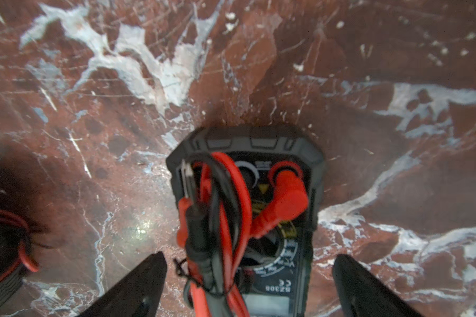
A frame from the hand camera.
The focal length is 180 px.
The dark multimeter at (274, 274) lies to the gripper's right.
